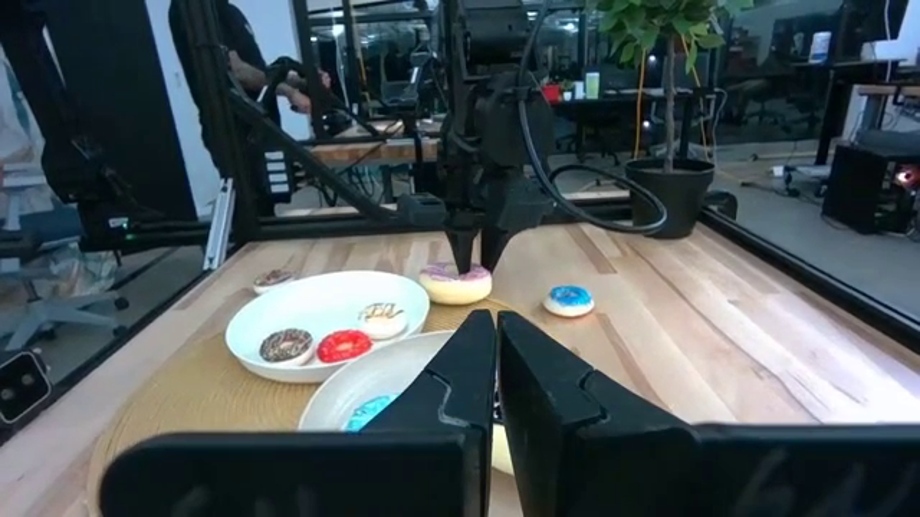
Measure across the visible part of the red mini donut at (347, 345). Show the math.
Physical span ≈ 4.6 cm
Edge pixels: (317, 350), (370, 340)
Apparent span = √((370 − 317)² + (350 − 340)²) = 54 px
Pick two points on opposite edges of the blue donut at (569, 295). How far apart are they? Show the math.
Physical span ≈ 4.3 cm
Edge pixels: (549, 296), (591, 296)
Apparent span = 591 − 549 = 42 px
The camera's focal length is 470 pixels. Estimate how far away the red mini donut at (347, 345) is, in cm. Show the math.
Depth = focal length × physical span / apparent span = 470 × 4.6 / 54 = 40.0 cm
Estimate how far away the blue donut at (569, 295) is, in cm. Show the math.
Depth = focal length × physical span / apparent span = 470 × 4.3 / 42 = 48.1 cm
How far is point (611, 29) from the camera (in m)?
0.583
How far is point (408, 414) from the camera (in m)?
0.061
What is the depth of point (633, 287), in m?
0.527
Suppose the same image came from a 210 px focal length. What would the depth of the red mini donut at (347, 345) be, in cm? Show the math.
Depth = focal length × physical span / apparent span = 210 × 4.6 / 54 = 17.9 cm
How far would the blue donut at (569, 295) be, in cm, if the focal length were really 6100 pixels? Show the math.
Depth = focal length × physical span / apparent span = 6100 × 4.3 / 42 = 624.5 cm
